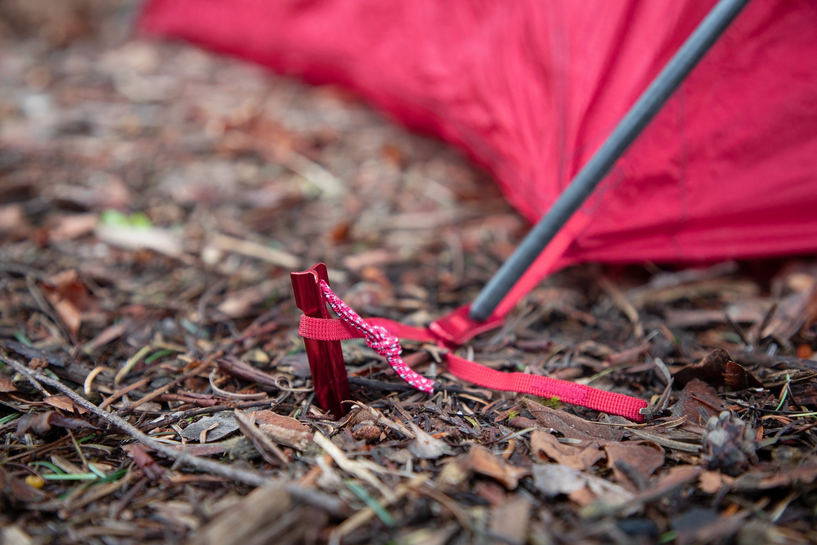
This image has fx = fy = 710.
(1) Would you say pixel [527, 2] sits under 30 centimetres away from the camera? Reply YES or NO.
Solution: NO
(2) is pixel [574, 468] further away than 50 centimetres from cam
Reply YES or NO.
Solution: NO
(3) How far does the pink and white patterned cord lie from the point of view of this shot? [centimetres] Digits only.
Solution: 31.4
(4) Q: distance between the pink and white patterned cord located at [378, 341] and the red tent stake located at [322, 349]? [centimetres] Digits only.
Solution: 2.6
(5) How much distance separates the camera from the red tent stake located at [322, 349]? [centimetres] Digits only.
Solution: 30.3
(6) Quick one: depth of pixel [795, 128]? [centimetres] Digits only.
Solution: 38.0
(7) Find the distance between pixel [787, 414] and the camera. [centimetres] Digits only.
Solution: 30.9
